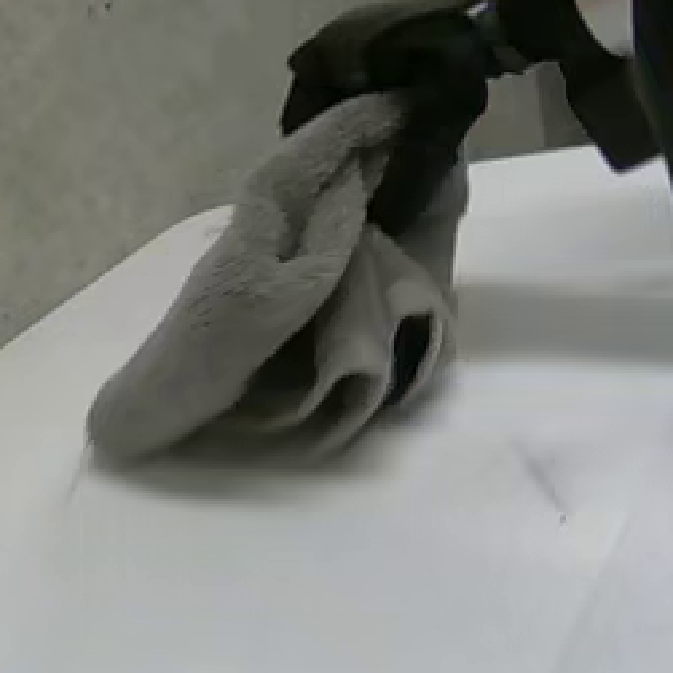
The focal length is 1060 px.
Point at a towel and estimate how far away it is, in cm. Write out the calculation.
Position in the image: (309, 325)
Opposite edges: (212, 250), (417, 393)
Apparent span = √((417 − 212)² + (393 − 250)²) = 250 px
True span ≈ 12.1 cm
Depth = focal length × true span ÷ apparent span = 1060 × 12.1 ÷ 250 = 51.3 cm
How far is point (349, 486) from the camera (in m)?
0.461
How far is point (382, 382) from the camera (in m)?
0.477
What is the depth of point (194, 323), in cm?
48.6
